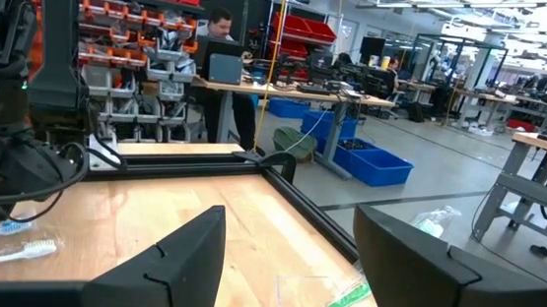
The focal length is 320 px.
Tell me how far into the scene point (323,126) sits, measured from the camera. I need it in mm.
Point (323,126) sits about 3324mm away.
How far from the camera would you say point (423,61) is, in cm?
Looks like 546.6cm.
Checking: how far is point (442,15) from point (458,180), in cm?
My estimate is 305.8cm.
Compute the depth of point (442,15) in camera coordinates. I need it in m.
5.247m.
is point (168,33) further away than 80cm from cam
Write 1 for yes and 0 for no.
1
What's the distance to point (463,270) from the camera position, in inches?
Looks like 2.5in.
